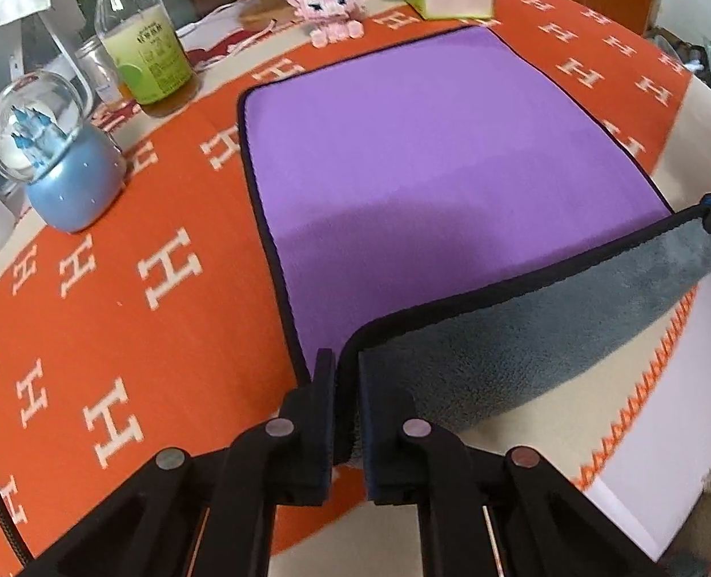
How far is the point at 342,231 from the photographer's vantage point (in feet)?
0.675

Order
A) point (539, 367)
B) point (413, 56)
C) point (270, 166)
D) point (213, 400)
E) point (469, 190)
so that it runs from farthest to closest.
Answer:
point (413, 56)
point (270, 166)
point (469, 190)
point (213, 400)
point (539, 367)

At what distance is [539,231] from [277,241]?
0.161 metres

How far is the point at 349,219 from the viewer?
0.685 ft

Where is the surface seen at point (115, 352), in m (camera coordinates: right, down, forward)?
(-0.160, 0.046, 0.193)

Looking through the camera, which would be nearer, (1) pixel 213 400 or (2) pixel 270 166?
(1) pixel 213 400

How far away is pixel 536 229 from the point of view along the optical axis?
19.2cm

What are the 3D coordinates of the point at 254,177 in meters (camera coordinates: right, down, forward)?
(-0.071, -0.078, 0.234)

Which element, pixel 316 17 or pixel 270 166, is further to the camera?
pixel 316 17

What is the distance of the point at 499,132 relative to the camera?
0.749ft

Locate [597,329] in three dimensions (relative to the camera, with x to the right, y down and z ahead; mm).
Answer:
(121, 22, 145)

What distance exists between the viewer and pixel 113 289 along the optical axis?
0.216 meters

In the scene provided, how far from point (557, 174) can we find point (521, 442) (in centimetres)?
17.6

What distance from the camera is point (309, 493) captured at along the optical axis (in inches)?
2.71

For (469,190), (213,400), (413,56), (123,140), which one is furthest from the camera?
(123,140)

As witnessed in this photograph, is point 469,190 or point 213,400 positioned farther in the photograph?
point 469,190

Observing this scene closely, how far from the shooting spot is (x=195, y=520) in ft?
0.194

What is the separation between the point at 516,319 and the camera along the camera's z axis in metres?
0.144

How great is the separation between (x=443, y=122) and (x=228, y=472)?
25.6 cm

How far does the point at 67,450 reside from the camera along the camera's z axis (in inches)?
6.49

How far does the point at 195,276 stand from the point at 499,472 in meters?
0.204

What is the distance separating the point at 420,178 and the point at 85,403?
275 millimetres

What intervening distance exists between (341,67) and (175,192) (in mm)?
190
